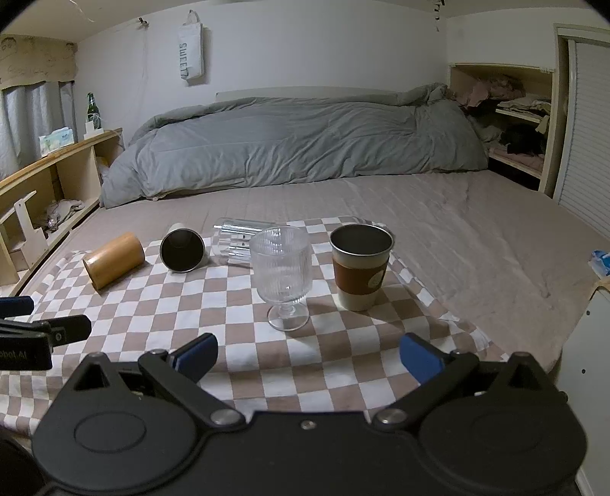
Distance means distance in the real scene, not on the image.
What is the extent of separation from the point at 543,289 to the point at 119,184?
1.458 m

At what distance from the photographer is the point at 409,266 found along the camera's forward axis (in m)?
0.610

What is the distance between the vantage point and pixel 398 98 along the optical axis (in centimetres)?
135.0

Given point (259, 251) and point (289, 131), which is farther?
point (289, 131)

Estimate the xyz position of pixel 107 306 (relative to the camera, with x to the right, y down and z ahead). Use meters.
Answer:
(-0.355, 0.074, 0.400)

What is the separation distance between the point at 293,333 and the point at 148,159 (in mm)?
1046

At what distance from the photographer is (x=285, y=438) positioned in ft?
0.163

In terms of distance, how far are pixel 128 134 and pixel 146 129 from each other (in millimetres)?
223

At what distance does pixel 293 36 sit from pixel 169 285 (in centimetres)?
140.6

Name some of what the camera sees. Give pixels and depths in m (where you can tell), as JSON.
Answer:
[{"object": "stemmed glass", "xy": [283, 275]}, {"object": "clear ribbed glass", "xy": [233, 239]}, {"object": "wooden cup", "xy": [113, 260], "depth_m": 0.443}, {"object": "brown sleeve", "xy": [361, 266], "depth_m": 0.343}]

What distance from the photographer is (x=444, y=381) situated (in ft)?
0.226

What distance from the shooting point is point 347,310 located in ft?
1.312

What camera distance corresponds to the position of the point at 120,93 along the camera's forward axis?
1066mm

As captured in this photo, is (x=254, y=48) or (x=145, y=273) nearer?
(x=145, y=273)

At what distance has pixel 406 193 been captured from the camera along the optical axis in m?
1.001

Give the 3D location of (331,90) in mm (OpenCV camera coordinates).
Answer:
(106, -927, 1320)

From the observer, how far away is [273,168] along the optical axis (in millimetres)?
1105

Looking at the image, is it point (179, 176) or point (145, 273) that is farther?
point (179, 176)
